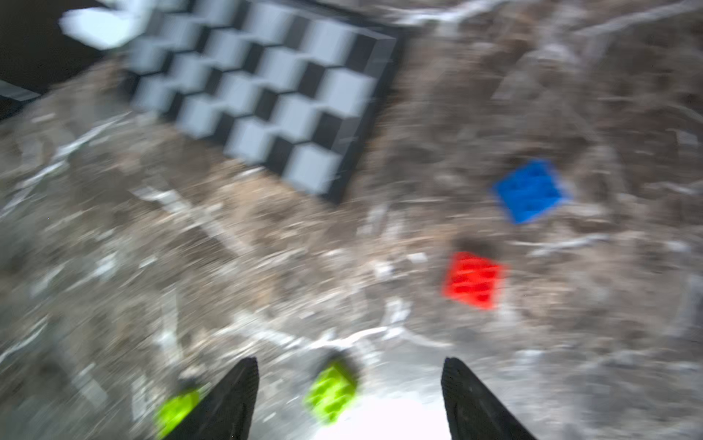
The small lime brick near (330, 396) or the blue brick near (528, 191): which is closer to the fingertips of the gripper?

The small lime brick.

left or right: the red lego brick near (474, 274) position relative to gripper in the image?

Right.

Say the robot moves its gripper 12 cm forward in the direction it's pointing. Would the fingertips end up past where they'd be level with the red lego brick near (474, 274)? (Y/N)

Y.

